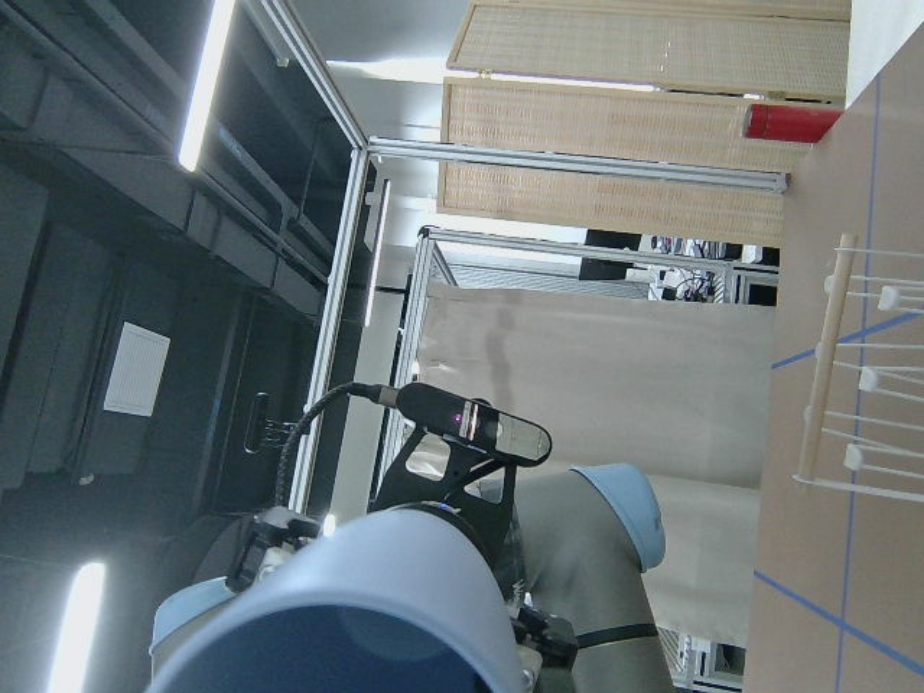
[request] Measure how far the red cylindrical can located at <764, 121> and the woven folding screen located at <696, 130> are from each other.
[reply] Approx. 60.1 cm
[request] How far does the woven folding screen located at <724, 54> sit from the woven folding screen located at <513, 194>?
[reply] Approx. 71.1 cm
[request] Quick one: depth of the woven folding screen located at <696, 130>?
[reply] Approx. 181.0 cm
